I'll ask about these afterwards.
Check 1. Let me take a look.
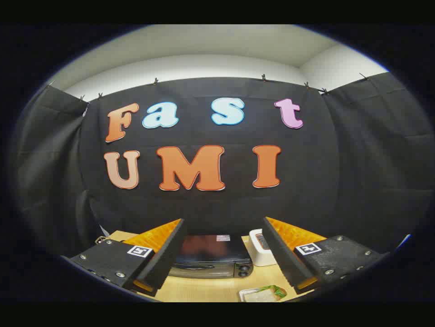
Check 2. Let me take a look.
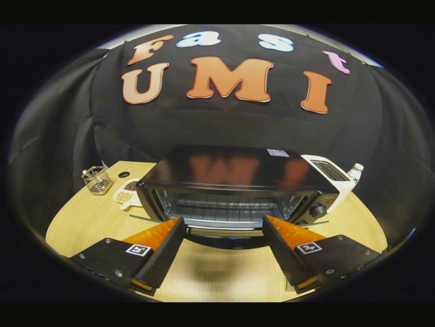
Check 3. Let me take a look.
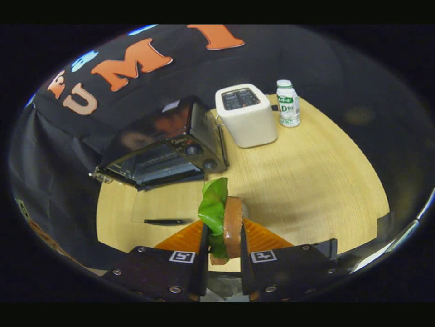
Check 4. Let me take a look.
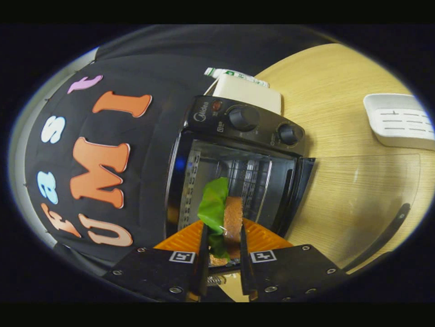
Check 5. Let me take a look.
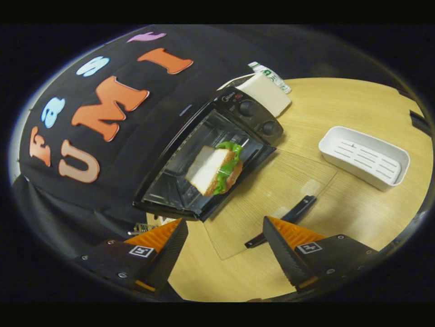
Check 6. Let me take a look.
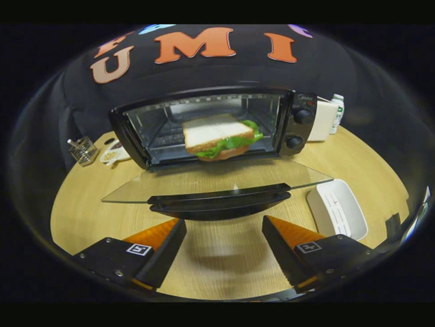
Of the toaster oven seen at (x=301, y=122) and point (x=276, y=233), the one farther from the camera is the toaster oven seen at (x=301, y=122).
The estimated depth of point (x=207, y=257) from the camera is 17 cm.
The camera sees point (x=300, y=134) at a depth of 26 cm.
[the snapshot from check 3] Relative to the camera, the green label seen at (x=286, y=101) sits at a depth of 32 cm.
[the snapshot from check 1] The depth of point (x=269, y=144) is 84 cm.
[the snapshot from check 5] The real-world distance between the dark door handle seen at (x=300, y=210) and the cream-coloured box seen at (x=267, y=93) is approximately 32 cm.
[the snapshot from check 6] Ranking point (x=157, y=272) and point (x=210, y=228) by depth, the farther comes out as point (x=210, y=228).
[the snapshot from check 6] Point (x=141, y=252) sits 7 cm from the camera.
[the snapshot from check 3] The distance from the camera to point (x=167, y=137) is 27 cm.
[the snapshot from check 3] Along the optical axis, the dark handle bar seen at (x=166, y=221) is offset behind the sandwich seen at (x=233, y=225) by 27 cm.
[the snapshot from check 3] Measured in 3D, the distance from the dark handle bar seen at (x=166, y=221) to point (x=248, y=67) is 75 cm.
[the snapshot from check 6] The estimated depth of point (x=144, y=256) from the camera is 6 cm.
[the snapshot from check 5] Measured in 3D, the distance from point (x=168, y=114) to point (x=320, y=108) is 67 cm.
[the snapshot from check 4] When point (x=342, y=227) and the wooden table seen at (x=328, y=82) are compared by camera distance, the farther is the wooden table seen at (x=328, y=82).
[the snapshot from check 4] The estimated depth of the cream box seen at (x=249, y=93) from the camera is 26 cm.
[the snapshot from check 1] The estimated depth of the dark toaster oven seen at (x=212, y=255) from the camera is 42 cm.
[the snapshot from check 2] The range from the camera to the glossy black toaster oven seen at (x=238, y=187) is 24 cm.
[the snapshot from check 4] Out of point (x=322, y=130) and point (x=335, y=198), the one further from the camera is point (x=322, y=130).
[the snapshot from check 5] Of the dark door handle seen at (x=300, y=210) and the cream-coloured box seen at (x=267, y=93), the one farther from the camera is the cream-coloured box.
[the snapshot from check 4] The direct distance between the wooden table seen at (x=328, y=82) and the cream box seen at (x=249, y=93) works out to 16 cm.
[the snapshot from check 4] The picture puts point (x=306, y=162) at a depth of 20 cm.
